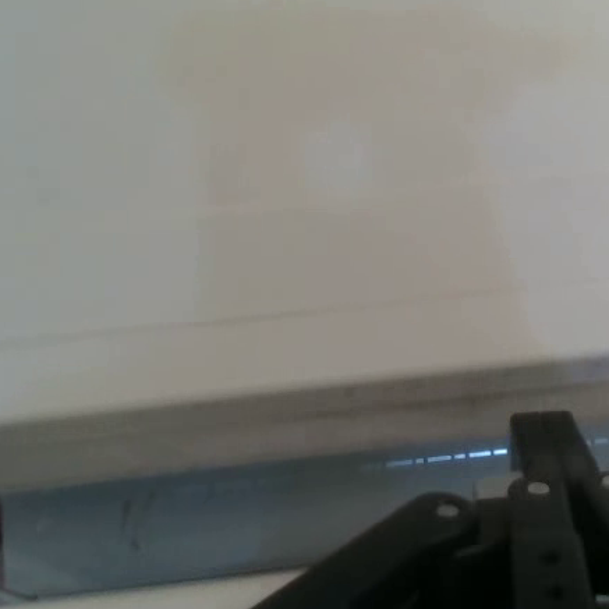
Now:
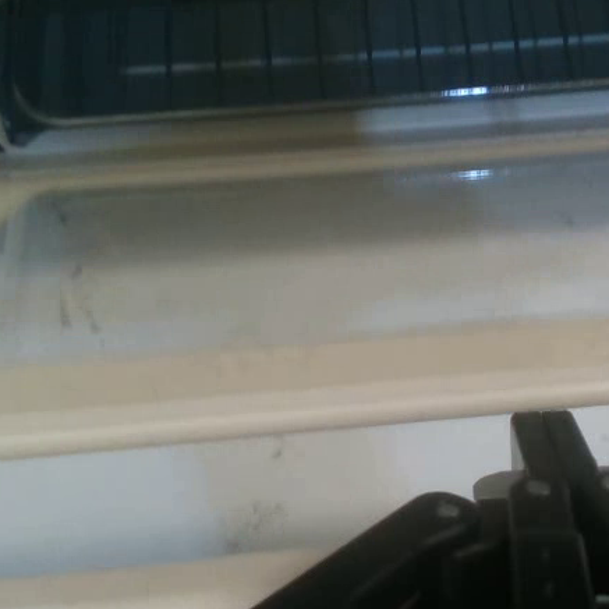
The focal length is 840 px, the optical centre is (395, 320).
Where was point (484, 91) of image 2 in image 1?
hidden
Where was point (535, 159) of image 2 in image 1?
hidden
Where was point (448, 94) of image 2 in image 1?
hidden
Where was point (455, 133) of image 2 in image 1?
hidden
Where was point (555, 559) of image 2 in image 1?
on the gripper
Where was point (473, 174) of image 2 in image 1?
hidden
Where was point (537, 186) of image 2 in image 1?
hidden
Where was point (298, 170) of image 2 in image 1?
hidden
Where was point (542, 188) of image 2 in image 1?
hidden
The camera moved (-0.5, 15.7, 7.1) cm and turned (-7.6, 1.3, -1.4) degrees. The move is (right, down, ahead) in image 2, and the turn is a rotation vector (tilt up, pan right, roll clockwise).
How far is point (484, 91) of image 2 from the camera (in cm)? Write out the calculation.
Match in image 1: hidden, so can't triangulate
Depth ≈ 40.2 cm
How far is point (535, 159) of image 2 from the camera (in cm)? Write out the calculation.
Match in image 1: hidden, so can't triangulate
Depth ≈ 43.2 cm
